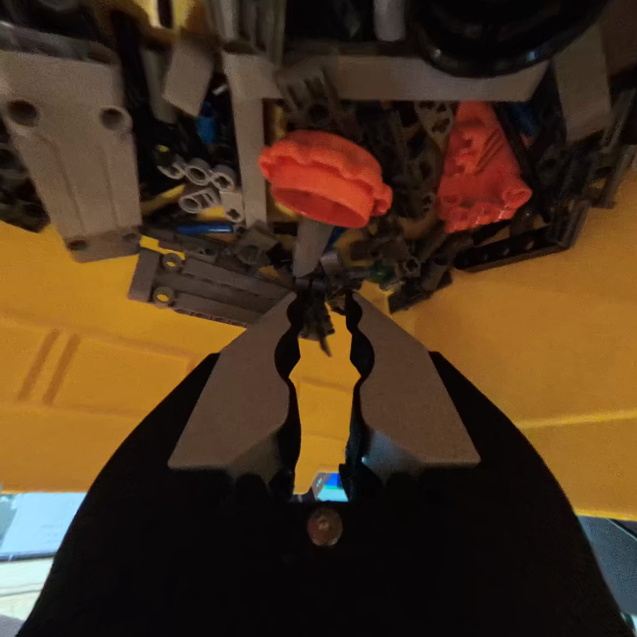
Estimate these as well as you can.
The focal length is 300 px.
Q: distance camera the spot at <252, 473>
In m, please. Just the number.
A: 0.062
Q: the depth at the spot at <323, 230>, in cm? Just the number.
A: 10.8
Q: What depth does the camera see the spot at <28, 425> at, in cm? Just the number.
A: 9.9
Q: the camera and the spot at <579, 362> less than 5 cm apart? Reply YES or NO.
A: NO
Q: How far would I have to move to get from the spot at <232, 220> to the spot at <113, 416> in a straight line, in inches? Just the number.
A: 3.3
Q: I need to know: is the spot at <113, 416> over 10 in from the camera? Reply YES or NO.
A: NO
